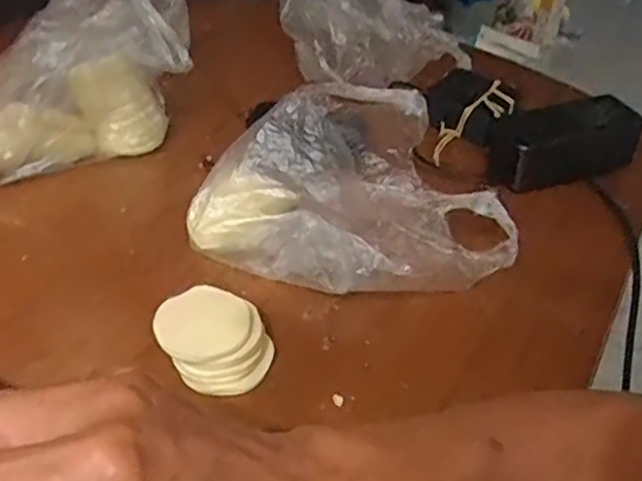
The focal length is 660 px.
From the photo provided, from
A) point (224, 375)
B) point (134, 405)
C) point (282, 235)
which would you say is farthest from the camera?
point (282, 235)

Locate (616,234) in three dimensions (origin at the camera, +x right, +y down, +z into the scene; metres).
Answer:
(0.249, -0.005, 0.543)

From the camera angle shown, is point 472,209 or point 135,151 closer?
point 472,209

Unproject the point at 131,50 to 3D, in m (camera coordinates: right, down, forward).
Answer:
(-0.156, -0.156, 0.553)

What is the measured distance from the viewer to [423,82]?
70.2cm

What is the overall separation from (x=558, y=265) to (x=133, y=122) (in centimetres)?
39.7

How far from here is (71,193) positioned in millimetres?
581

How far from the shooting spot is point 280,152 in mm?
479

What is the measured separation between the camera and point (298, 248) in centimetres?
44.9

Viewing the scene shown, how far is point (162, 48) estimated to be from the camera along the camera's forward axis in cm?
55.5

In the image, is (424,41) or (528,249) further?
(424,41)

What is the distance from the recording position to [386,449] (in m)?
0.266

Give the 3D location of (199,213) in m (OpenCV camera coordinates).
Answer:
(-0.091, -0.020, 0.499)

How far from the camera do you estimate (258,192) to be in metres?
0.484

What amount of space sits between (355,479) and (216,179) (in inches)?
11.75

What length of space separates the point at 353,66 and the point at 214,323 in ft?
1.131

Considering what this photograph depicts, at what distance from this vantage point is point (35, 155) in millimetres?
547

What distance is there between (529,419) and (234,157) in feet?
0.956

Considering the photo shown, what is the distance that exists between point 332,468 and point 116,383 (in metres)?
0.089

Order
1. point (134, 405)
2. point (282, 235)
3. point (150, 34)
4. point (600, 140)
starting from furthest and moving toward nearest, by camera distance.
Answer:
point (600, 140) → point (150, 34) → point (282, 235) → point (134, 405)

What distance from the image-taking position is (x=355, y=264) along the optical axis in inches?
17.05

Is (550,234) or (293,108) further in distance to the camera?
(550,234)

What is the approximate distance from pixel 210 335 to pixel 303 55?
15.32 inches
